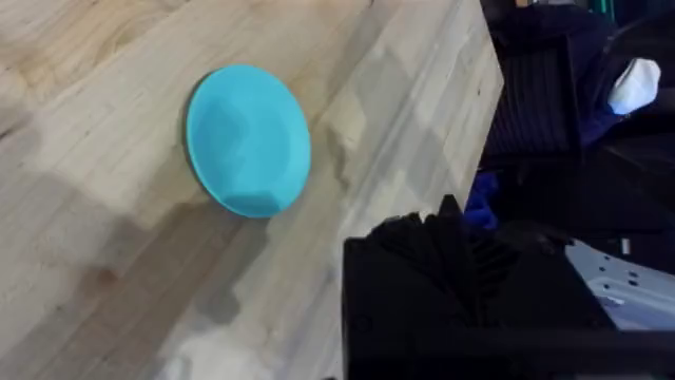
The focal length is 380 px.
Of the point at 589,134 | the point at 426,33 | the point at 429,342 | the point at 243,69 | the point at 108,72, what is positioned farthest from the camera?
the point at 589,134

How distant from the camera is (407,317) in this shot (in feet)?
0.42

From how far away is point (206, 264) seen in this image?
263 mm

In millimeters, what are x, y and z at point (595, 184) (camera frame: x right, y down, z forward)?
(1408, -52, 2072)

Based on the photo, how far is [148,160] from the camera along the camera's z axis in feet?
0.78

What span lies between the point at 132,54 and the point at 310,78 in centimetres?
15.9

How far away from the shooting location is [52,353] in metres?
0.19

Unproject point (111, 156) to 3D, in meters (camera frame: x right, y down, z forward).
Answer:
(-0.128, -0.021, 0.221)

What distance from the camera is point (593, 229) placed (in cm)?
209.8

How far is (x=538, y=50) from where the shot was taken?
129.9cm

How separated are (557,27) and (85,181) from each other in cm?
149.7

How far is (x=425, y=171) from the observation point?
520 millimetres

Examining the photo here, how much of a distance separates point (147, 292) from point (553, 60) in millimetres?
1431

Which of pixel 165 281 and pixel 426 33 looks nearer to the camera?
pixel 165 281

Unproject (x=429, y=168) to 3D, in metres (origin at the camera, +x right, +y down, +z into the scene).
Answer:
(0.132, -0.035, 0.531)

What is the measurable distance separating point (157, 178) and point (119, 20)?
0.315 ft

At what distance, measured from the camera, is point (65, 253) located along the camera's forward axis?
0.20 meters

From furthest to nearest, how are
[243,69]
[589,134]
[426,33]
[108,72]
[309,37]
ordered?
[589,134]
[426,33]
[309,37]
[243,69]
[108,72]

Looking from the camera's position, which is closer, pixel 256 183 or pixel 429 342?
pixel 429 342

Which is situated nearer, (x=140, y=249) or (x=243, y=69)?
(x=140, y=249)

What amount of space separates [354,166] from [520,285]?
0.27 metres

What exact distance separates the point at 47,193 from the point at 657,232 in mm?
2496

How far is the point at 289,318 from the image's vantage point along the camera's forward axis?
319 mm
